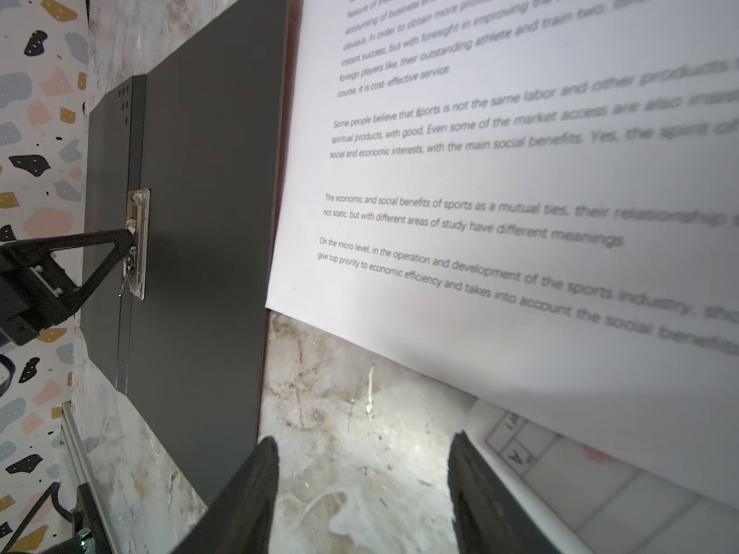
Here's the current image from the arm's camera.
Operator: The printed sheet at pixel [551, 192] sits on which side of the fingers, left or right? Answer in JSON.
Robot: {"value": "right"}
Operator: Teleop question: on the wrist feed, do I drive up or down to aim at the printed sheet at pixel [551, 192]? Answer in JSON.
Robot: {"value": "up"}
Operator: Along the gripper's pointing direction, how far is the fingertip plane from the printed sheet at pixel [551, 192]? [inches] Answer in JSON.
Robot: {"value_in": 1.0}
